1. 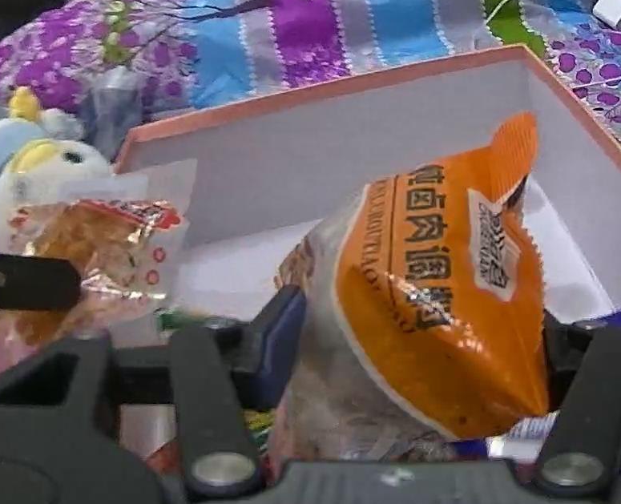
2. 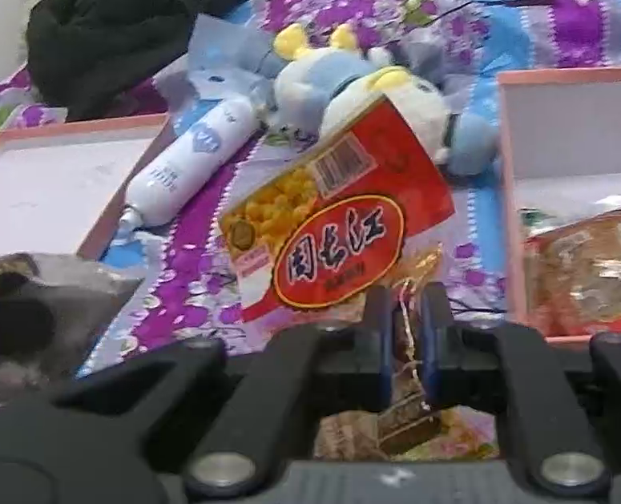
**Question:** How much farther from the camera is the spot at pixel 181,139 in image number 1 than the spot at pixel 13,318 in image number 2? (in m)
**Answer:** 0.258m

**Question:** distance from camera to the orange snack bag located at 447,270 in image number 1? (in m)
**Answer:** 0.113m

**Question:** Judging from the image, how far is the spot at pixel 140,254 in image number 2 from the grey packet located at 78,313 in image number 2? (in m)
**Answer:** 0.394m

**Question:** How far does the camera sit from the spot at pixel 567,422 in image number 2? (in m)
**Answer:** 0.065m

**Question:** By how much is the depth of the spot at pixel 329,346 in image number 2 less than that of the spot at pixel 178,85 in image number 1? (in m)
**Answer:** 0.572m

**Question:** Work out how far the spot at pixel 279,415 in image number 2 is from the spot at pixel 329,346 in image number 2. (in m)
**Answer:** 0.027m

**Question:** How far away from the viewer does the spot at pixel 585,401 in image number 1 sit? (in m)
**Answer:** 0.071m

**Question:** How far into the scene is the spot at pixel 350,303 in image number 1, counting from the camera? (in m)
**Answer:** 0.118m

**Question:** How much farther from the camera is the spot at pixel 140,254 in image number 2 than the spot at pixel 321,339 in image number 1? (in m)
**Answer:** 0.465m

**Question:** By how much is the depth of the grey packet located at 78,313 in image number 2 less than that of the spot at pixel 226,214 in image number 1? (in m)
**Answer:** 0.280m

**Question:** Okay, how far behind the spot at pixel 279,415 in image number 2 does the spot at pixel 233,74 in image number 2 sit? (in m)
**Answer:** 0.661m

